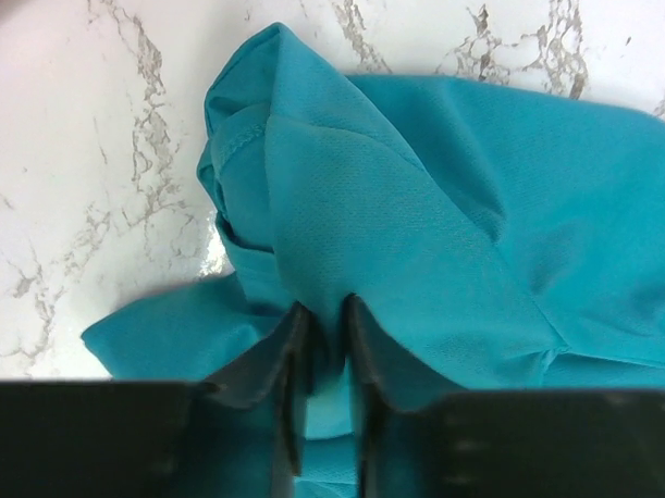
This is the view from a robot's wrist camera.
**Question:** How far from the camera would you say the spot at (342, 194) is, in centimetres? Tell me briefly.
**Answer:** The camera is separated from the spot at (342, 194) by 14.3 cm.

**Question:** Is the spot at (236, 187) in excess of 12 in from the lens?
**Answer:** no

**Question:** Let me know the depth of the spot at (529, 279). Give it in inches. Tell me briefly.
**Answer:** From the viewpoint of this photo, the spot at (529, 279) is 7.8 in away.

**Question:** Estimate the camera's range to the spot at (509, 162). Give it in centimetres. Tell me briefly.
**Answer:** The camera sees the spot at (509, 162) at a depth of 19.2 cm.

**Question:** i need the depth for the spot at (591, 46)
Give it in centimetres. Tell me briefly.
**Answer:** Relative to the camera, the spot at (591, 46) sits at a depth of 20.4 cm.

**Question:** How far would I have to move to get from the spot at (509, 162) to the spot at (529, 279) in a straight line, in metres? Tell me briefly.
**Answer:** The distance of the spot at (509, 162) from the spot at (529, 279) is about 0.055 m.

